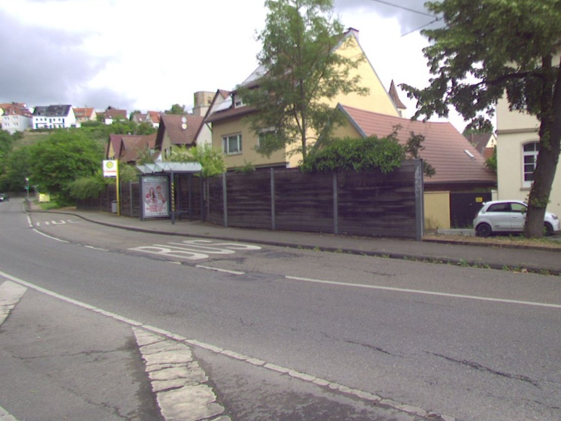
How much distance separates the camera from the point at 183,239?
17.9 meters

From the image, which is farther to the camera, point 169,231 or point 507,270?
point 169,231

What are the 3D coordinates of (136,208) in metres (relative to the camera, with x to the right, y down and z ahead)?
(-8.08, -0.15, 30.22)

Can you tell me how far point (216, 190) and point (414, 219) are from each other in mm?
10258

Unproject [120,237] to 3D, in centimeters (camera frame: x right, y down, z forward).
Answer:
(-590, 98, 2001)

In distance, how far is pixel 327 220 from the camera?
51.2 feet

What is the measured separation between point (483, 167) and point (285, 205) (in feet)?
75.7

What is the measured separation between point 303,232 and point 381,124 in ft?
53.2

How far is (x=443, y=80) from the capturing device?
1446cm

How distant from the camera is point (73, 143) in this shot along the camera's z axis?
50.1 meters

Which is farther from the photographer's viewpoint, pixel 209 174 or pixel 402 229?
pixel 209 174

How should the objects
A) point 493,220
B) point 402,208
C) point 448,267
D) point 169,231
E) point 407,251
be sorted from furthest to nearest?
point 493,220, point 169,231, point 402,208, point 407,251, point 448,267

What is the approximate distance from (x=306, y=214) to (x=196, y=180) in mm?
10333

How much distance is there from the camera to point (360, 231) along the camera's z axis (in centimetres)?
1457

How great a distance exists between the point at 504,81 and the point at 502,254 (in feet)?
19.7

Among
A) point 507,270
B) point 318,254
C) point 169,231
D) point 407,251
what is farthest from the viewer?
point 169,231

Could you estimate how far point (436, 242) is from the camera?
12.5m

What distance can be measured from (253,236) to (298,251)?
3814mm

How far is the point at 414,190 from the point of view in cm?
1306

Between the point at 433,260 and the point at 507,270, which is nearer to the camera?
the point at 507,270

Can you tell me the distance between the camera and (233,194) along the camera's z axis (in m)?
19.5

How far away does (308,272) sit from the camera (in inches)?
395

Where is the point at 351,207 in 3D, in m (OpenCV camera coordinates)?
(2.07, -0.08, 14.83)
